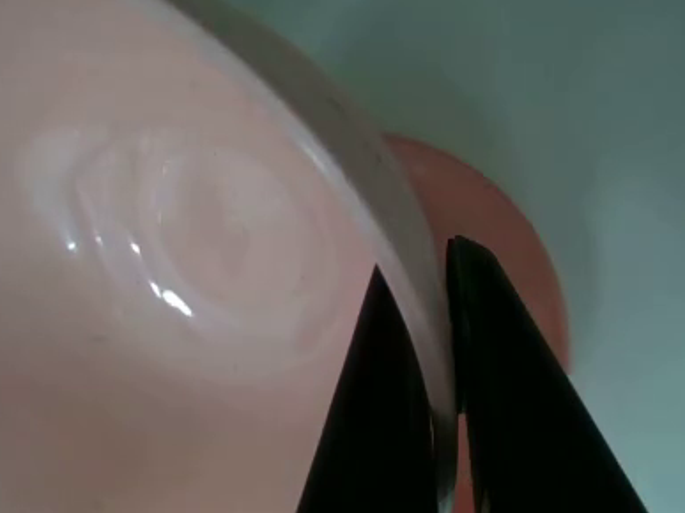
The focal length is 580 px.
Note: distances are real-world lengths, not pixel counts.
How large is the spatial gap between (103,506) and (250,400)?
0.047 metres

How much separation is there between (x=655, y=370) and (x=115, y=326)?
16.7cm

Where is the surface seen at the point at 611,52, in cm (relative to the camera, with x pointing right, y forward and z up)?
(9.2, 18.9, 7.0)

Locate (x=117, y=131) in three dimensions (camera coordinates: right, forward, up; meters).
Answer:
(-0.059, 0.159, 0.033)

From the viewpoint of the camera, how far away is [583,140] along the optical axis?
0.625 feet

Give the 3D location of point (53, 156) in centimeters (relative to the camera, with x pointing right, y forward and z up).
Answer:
(-7.8, 16.3, 2.7)

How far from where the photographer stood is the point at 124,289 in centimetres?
18.0

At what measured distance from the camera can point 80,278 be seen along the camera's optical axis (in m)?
0.178

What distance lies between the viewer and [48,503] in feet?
0.525

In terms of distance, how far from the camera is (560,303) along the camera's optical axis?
183mm

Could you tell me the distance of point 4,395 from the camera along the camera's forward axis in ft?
0.554

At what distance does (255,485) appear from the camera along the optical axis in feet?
0.530

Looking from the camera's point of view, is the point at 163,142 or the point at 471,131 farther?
the point at 471,131

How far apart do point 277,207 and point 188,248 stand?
0.032m

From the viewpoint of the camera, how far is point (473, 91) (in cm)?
19.9

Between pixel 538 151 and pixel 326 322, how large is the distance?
0.317 ft

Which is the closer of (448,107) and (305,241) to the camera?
(305,241)

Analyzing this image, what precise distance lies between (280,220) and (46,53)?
0.219 feet

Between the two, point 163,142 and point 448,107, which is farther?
point 448,107

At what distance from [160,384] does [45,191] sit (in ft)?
0.211

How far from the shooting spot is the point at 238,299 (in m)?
0.173
